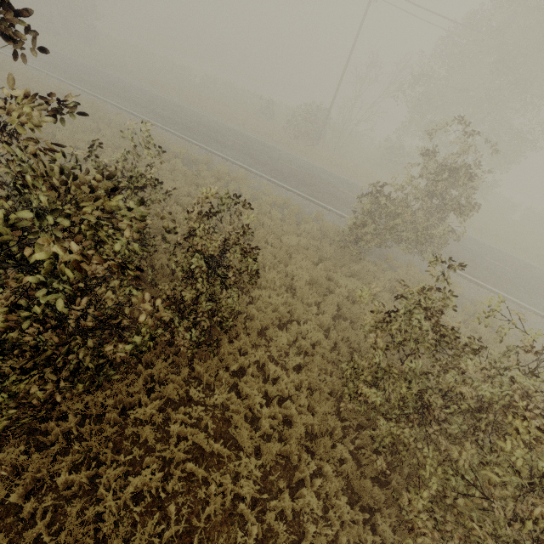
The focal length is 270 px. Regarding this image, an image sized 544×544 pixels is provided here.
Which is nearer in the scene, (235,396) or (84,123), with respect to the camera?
(235,396)

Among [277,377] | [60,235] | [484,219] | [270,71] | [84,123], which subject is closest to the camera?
[60,235]

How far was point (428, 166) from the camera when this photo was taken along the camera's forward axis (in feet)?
34.2

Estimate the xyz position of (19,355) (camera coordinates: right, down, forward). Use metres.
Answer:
(-3.89, 1.29, 4.18)

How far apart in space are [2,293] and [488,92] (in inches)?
1053

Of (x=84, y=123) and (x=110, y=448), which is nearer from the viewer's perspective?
(x=110, y=448)

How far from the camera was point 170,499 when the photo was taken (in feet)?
15.8

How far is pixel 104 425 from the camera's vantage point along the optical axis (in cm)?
518

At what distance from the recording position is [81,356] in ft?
11.1

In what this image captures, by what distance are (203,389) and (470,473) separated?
201 inches

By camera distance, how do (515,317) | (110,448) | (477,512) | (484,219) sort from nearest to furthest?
(477,512)
(110,448)
(515,317)
(484,219)

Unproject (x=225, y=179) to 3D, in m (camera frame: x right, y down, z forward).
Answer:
(-2.60, -5.18, 15.28)

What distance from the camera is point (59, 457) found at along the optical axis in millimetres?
4648

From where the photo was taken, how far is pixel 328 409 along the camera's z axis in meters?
6.35

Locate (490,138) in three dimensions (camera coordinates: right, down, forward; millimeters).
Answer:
(17062, -10436, 21203)

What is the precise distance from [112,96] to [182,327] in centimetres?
2419

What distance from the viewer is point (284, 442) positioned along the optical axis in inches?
222

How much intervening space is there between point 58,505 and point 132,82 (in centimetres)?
3425

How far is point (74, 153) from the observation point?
4602 mm

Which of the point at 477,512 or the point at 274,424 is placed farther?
the point at 274,424

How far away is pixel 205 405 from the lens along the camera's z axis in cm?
618

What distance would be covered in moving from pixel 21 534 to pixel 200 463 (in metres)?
2.67
